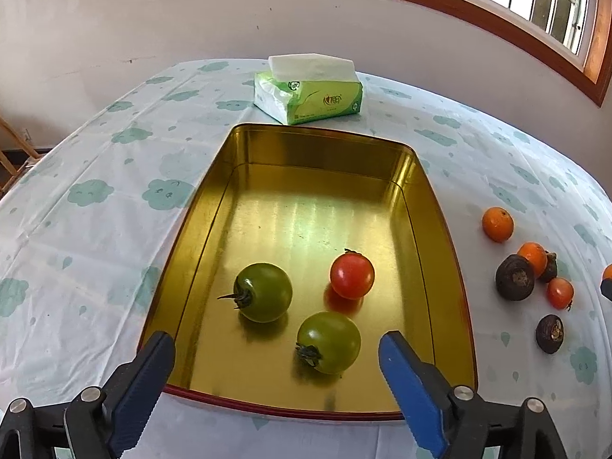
Measured across, the red tomato at [352, 272] comes to 3.1 cm.
In the depth comparison of the orange at [497, 223] and the green tomato at [329, 342], the closer one is the green tomato.
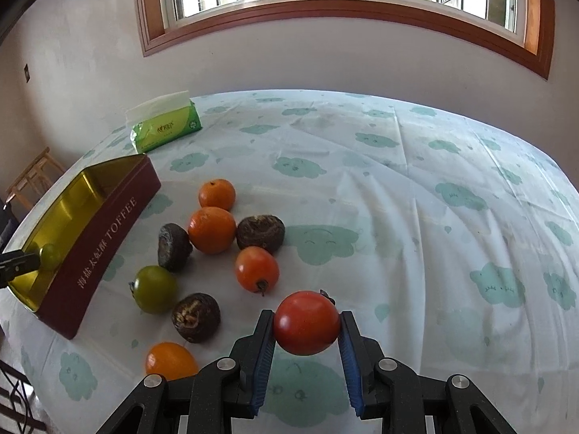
In the depth comparison of the green tissue pack at [164, 118] and the green tomato at [154, 290], the closer one is the green tomato.
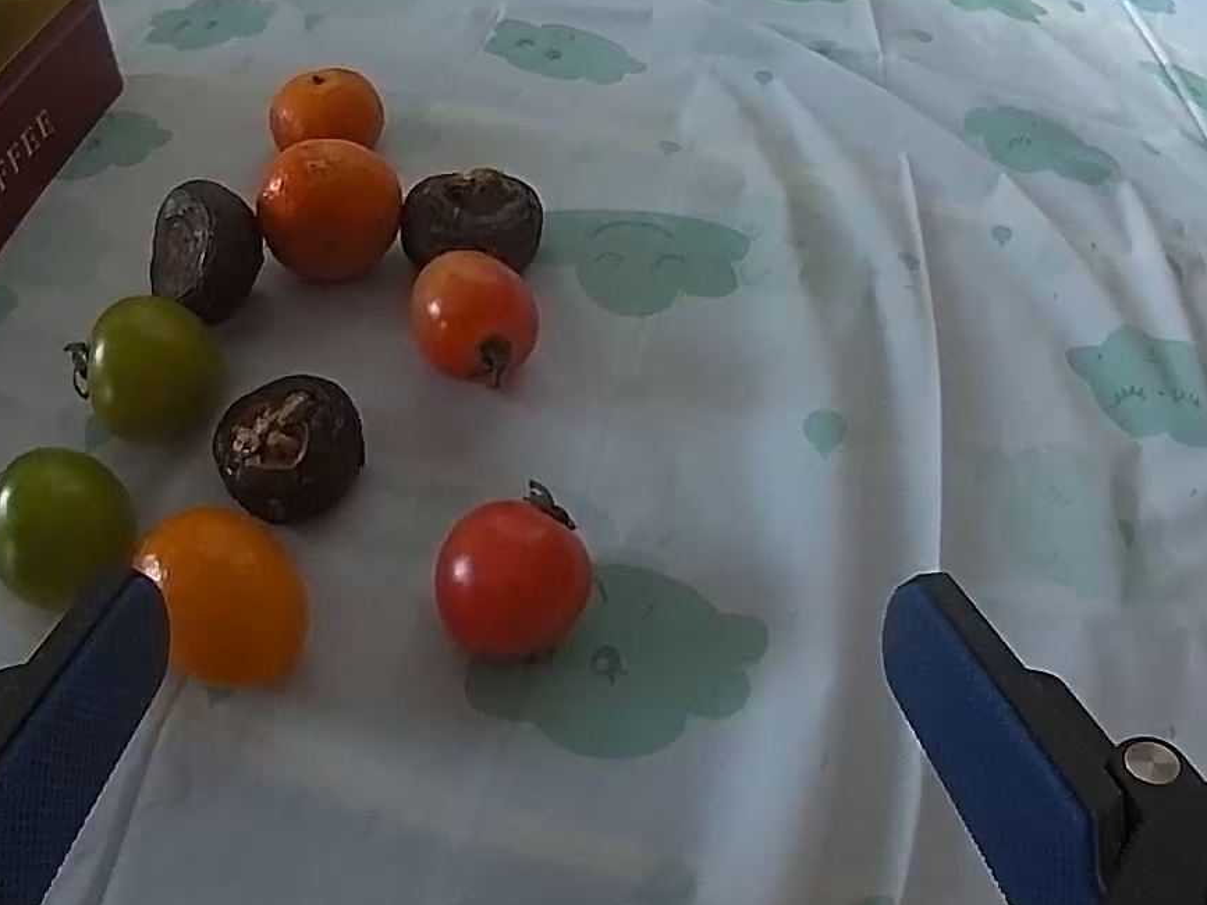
In the depth comparison of the green tomato at [152, 366] and the red tomato at [515, 574], the closer one is the red tomato.
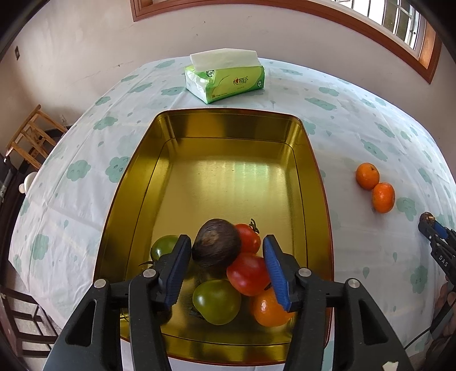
In the depth comparison of the green tissue pack at [221, 74] and the tray at [233, 165], the closer one is the tray.
